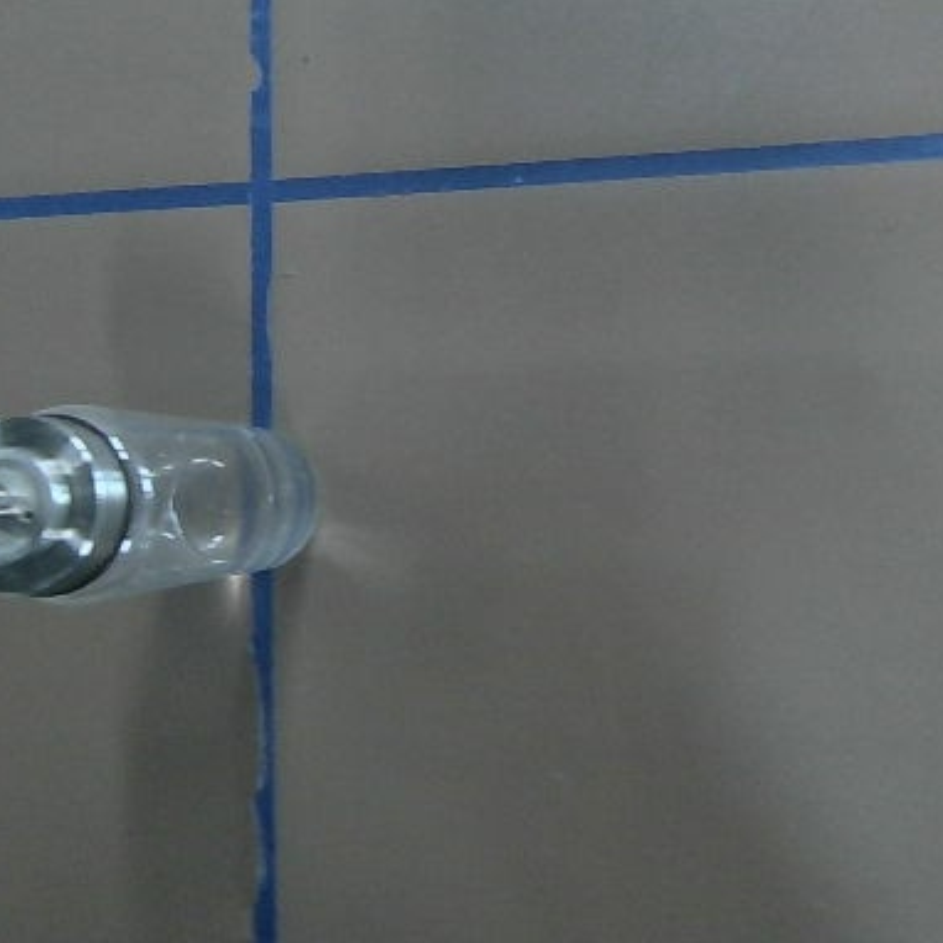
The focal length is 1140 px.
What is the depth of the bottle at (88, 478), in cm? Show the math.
True span ≈ 5.7 cm
Opposite edges: (79, 407), (104, 595)
Apparent span = √((104 - 79)² + (595 - 407)²) = 190 px
Distance from the camera = focal length · true span / apparent span = 1140 · 5.7 / 190 = 34.2 cm
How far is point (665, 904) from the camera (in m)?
0.445
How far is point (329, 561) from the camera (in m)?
0.477
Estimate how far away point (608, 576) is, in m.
0.460
